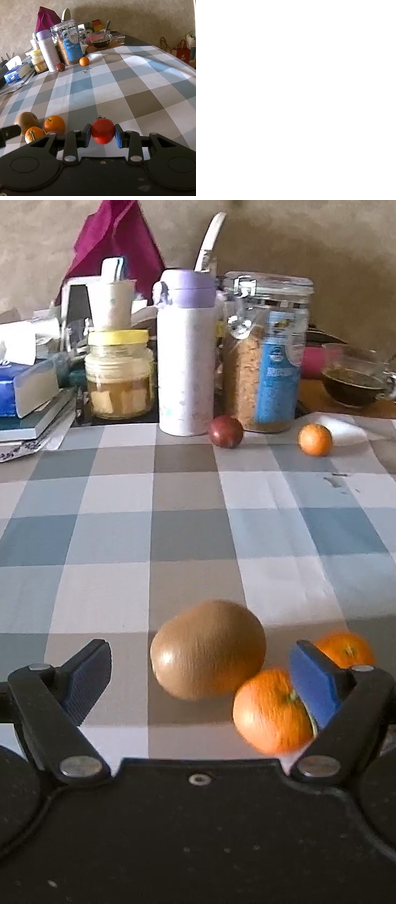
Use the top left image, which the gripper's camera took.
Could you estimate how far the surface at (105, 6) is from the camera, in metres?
It's 1.147 metres away.

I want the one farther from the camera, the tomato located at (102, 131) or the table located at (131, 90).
It would be the table.

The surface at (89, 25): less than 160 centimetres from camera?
yep

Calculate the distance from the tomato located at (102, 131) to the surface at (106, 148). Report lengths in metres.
About 0.055 metres, straight-line.

